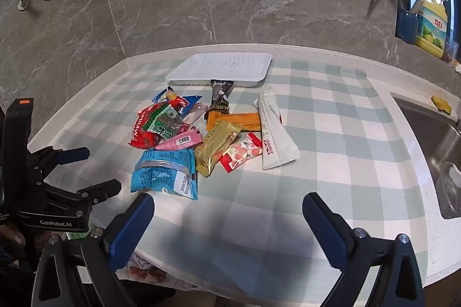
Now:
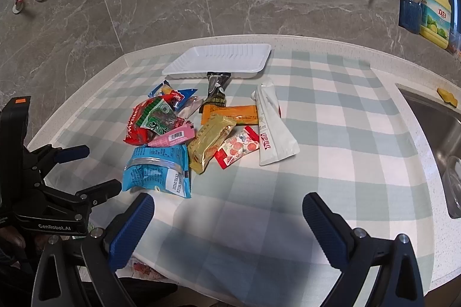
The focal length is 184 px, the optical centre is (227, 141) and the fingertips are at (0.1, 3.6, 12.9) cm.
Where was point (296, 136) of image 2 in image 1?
[296, 142]
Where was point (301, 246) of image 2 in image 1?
[303, 243]
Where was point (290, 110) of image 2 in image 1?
[290, 118]
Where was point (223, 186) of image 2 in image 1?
[228, 188]
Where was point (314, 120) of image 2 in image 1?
[313, 127]
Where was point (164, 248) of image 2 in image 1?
[174, 247]
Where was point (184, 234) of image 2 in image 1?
[193, 233]
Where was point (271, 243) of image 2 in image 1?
[275, 240]
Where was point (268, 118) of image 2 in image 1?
[271, 126]
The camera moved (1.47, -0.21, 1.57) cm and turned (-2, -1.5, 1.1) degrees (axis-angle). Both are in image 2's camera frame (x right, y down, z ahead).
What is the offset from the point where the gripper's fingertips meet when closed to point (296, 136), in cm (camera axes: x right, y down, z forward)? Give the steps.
In image 1: (296, 142)
Lens distortion: small
Corrected for the turn = (296, 142) rotated by (2, 1.5, -1.1) degrees = (302, 134)
Shift in x = 302 - 296 = 6 px, too small to triangulate
Estimated depth ≈ 26.5 cm
Right of the camera ≈ 10.4 cm
Down from the camera ≈ -0.7 cm
Offset = (right, down, depth) - fingertips = (10.4, -0.7, 26.5) - (0.1, 3.6, 12.9) = (10.3, -4.3, 13.6) cm
Between the fingers? no
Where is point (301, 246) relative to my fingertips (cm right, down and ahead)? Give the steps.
In image 1: (303, 243)
Lens distortion: noticeable, but triangulation still works here
Corrected for the turn = (303, 243) rotated by (2, 1.5, -1.1) degrees = (309, 234)
Shift in y = 234 - 246 = -12 px
Pixels from centre = 234 - 141 = 93 px
Depth = (focal length × move down - pixels from centre × move ahead) / shift = (184 × (-0.21) - 93 × 1.57) / (-12) = (-38.64 - 146.01) / (-12) = -184.65 / (-12) = 15.4 cm
Right of the camera ≈ 7.6 cm
Down from the camera ≈ 10.8 cm
Offset = (right, down, depth) - fingertips = (7.6, 10.8, 15.4) - (0.1, 3.6, 12.9) = (7.5, 7.2, 2.5) cm
Between the fingers? no
